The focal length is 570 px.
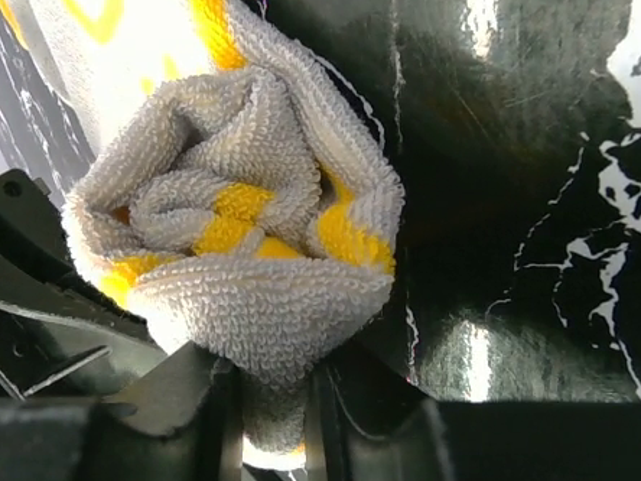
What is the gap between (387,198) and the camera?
0.361 ft

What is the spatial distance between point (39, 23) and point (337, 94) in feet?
0.55

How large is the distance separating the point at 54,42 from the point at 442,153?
0.593 feet

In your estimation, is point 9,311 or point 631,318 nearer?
point 631,318

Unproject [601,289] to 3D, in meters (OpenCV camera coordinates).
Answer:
(0.045, 0.008, 0.093)

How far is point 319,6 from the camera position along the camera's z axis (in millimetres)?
113

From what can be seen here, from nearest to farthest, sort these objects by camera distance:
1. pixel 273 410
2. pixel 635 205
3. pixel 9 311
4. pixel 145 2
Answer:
pixel 635 205 → pixel 273 410 → pixel 145 2 → pixel 9 311

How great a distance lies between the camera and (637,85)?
2.97 inches

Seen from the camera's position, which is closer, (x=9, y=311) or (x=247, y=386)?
(x=247, y=386)

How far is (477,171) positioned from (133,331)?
0.427ft

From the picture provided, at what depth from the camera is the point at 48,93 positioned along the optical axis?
1.036 ft

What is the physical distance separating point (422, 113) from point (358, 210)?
21mm

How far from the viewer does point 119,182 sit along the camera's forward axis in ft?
0.36

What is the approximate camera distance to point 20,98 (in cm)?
38.6

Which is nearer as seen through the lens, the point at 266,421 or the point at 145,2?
the point at 266,421

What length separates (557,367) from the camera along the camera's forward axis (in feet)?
0.35

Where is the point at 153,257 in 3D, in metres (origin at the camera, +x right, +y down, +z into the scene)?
(-0.032, 0.003, 0.105)

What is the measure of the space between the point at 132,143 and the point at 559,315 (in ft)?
0.28

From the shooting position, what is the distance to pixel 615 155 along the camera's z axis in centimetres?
8.2

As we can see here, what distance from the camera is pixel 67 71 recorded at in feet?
0.72

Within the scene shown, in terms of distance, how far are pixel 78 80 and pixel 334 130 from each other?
0.481ft

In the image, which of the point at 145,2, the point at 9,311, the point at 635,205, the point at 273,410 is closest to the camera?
the point at 635,205

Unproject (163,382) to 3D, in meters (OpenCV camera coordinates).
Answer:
(-0.024, 0.021, 0.085)
